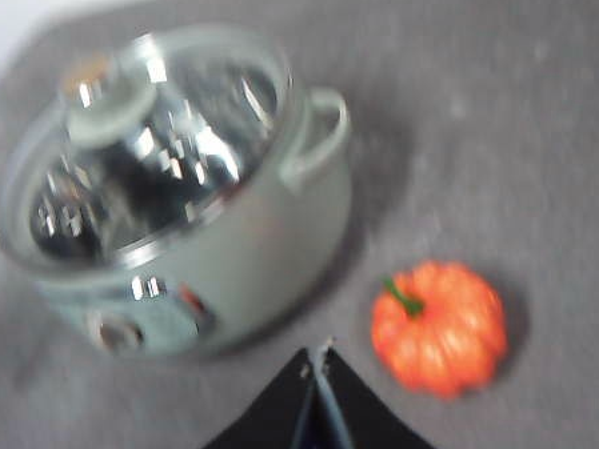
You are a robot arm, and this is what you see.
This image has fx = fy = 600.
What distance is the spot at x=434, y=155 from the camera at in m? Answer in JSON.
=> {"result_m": 0.499}
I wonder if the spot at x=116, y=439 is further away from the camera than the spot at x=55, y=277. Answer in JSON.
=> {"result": true}
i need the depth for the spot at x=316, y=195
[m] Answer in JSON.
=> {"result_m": 0.407}
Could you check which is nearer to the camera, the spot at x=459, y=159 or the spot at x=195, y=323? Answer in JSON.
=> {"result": "spot at x=195, y=323"}
